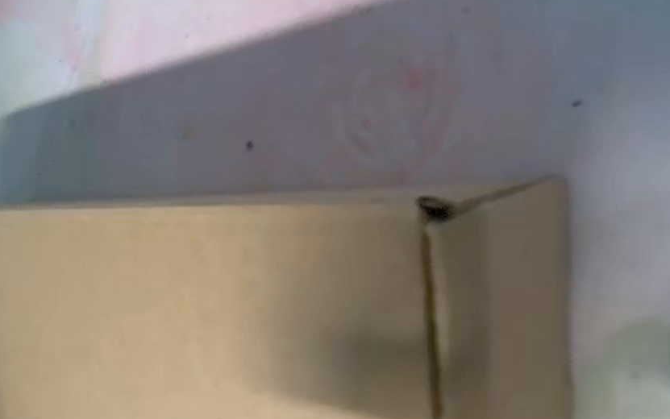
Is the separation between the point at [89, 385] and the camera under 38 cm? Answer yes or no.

yes

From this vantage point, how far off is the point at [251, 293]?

11.9 cm

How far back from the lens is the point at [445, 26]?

14.1 cm

